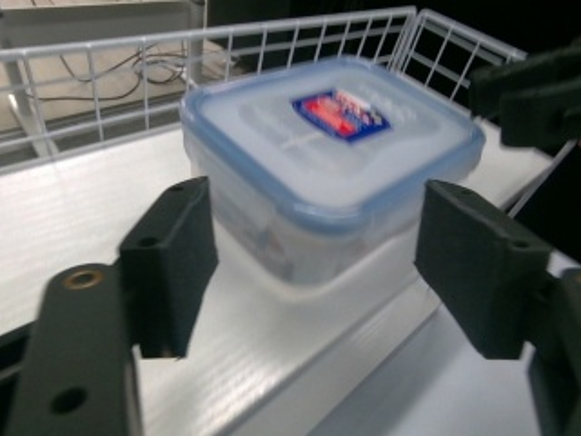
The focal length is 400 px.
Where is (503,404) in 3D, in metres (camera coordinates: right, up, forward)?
(0.200, -0.174, 0.366)

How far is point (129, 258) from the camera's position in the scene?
0.248 ft

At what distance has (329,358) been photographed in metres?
0.347

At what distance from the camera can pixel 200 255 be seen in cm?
9.7

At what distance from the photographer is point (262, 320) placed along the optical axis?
6.16 inches

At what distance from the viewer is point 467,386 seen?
1.217ft

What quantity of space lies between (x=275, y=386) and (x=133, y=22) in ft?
4.894

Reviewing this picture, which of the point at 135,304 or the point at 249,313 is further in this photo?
the point at 249,313

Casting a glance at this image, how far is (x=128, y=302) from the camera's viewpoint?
0.253 ft

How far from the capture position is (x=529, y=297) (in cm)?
7.8

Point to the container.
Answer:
(333, 153)

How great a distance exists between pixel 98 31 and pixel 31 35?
19.4 centimetres

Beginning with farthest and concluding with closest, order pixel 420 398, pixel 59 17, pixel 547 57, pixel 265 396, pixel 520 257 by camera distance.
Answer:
pixel 59 17 > pixel 420 398 > pixel 547 57 > pixel 265 396 > pixel 520 257

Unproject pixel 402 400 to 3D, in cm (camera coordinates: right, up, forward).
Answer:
(9.9, -16.2, 34.8)

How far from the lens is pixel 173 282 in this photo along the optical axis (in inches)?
3.03

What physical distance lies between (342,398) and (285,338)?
0.674 feet

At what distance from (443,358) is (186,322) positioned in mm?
367

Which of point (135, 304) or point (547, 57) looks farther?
point (547, 57)
